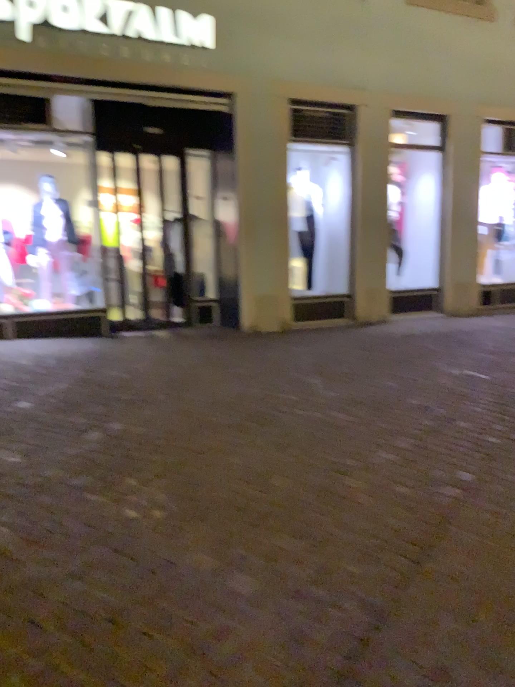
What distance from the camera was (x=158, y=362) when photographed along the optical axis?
4.86 m

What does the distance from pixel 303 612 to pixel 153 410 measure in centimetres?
202

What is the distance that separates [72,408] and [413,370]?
278 cm

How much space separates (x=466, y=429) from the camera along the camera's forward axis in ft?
11.8

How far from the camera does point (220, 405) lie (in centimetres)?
390

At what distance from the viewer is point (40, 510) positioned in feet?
8.00

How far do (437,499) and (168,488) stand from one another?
127 centimetres

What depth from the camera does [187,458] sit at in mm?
3035

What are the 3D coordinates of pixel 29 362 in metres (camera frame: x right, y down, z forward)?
(-1.81, 0.21, 4.58)

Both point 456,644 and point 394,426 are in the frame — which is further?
point 394,426

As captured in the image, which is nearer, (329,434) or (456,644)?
(456,644)

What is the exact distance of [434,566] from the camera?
7.27 ft

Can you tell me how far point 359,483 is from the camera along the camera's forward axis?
284cm

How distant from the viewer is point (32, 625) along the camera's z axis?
70.4 inches

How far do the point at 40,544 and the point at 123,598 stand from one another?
473mm

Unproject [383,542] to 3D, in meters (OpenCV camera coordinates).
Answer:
(0.52, 0.84, 2.35)

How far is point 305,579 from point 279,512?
1.54ft

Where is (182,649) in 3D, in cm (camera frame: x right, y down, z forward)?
(-22, 94, 173)

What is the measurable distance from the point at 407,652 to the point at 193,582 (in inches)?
29.4

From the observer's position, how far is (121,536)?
7.50 ft
